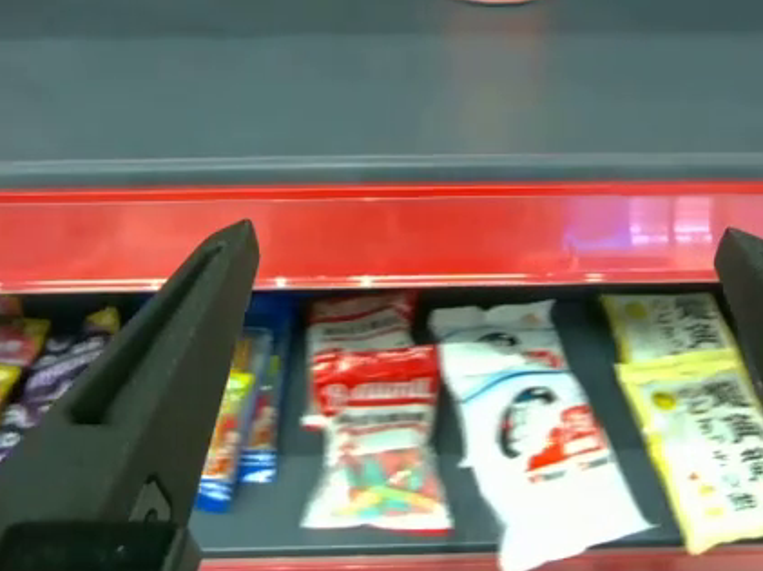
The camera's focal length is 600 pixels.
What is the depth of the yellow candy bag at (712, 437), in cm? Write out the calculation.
True size ~ 17.4 cm
Endpoints: (679, 356), (753, 537)
Size in the image = sqrt((753 - 679)**2 + (537 - 356)**2) = 196 px
Distance from the camera = focal length * true size / size in the image = 600 * 17.4 / 196 = 53.3 cm
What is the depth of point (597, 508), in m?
0.485
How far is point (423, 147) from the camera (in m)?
0.227
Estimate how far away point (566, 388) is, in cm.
52.4
